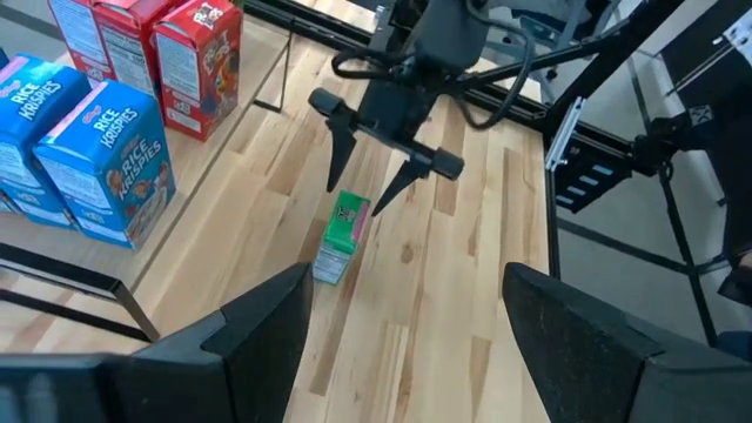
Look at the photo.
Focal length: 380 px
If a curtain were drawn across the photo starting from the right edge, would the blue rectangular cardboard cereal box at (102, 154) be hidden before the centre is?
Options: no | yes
no
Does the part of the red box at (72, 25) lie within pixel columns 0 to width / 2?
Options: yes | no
yes
